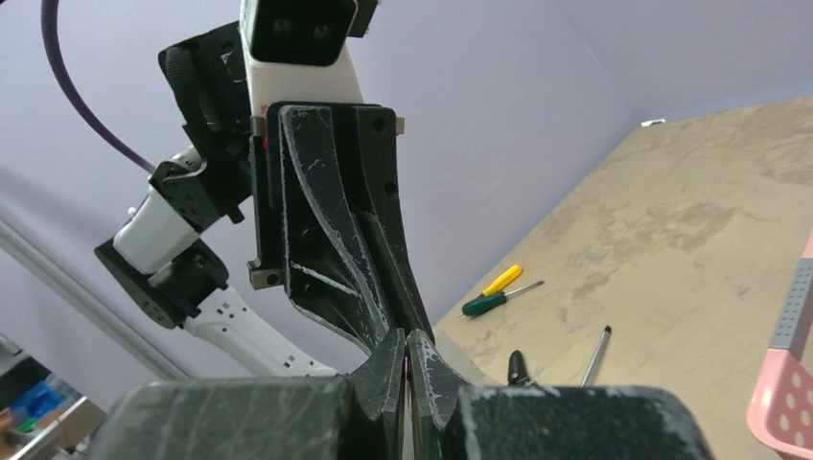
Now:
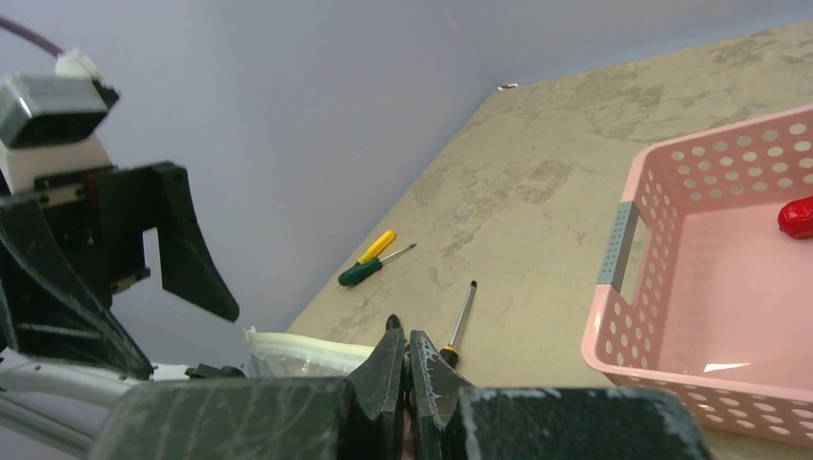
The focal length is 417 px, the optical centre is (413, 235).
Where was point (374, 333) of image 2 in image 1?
[497, 366]
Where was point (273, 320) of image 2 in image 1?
hidden
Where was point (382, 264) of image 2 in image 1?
[506, 299]
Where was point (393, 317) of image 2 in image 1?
[517, 353]
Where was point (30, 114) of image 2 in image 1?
moved
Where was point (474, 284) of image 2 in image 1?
[608, 329]
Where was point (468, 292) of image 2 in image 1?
[601, 337]
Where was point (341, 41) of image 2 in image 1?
[481, 81]
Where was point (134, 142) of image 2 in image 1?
hidden
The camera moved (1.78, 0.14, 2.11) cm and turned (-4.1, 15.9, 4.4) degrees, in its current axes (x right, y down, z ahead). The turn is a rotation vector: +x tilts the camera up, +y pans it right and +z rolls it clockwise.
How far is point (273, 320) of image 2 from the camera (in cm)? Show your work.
Same point in image 1: hidden, so can't triangulate
Depth by eye: about 81.1 cm
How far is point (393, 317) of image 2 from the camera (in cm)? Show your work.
Same point in image 1: (517, 353)
Lens distortion: small
With the camera's turn undone = (517, 353) rotated by (4.1, -15.9, -4.4) degrees = (406, 315)
Shift in x = 406 - 393 = 13 px
Pixels from centre = 406 - 413 = -7 px
Depth = (focal length * move right - pixels from centre * move ahead) / shift = (417 * 1.78 - (-7) * 2.11) / 13 = (742.26 - (-14.77)) / 13 = 757.03 / 13 = 58.2 cm
